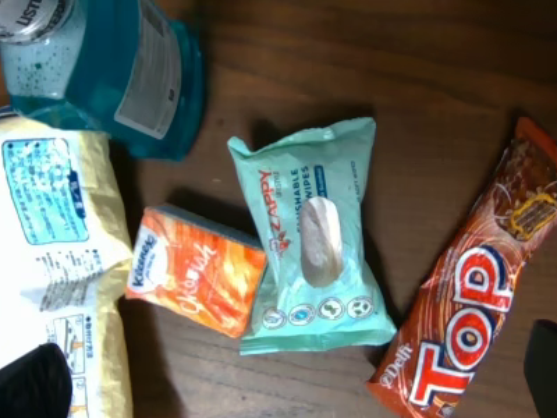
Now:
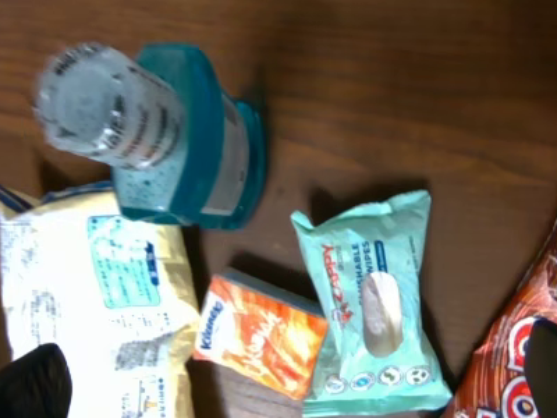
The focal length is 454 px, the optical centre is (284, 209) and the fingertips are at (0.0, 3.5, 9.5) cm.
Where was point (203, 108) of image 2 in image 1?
out of view
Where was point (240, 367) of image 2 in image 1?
[174, 304]
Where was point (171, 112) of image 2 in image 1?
out of view
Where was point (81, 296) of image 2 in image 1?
[0, 231]
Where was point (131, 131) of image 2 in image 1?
out of view
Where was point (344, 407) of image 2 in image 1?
[284, 343]
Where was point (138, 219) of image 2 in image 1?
[34, 114]
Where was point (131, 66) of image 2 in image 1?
out of view
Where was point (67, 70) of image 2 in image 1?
out of view
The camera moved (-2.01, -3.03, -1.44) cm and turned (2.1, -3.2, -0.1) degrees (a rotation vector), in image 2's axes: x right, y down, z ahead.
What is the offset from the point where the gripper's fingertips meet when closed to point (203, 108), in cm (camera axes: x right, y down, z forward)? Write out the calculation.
Same point in image 1: out of view, so can't triangulate
Depth ≈ 16.6 cm
Right of the camera = (x - centre x) * depth / focal length = (203 - 284) * 16.6 / 454 = -3.0 cm
Down from the camera = (y - centre y) * depth / focal length = (108 - 209) * 16.6 / 454 = -3.7 cm
Offset = (right, down, depth) - fingertips = (-3.0, -3.7, 16.6) - (0.0, 3.5, 9.5) = (-3.0, -7.2, 7.1) cm
Would the fingertips close on that exact spot? no
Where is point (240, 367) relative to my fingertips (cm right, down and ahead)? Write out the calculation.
Same point in image 1: (174, 304)
Lens distortion: small
Corrected for the turn = (174, 304) rotated by (-2.1, 3.2, 0.1) degrees = (200, 320)
Disparity in y = 320 - 367 = -47 px
Pixels from centre = 320 - 209 = 111 px
Depth = (focal length * move down - pixels from centre * move ahead) / disparity = (454 * (-3.03) - 111 * (-1.44)) / (-47) = (-1375.62 - (-159.84)) / (-47) = -1215.78 / (-47) = 25.9 cm
Right of the camera = (x - centre x) * depth / focal length = (240 - 284) * 25.9 / 454 = -2.5 cm
Down from the camera = (y - centre y) * depth / focal length = (367 - 209) * 25.9 / 454 = 9.0 cm
Offset = (right, down, depth) - fingertips = (-2.5, 9.0, 25.9) - (0.0, 3.5, 9.5) = (-2.5, 5.5, 16.4) cm
Would the fingertips close on that exact spot? no
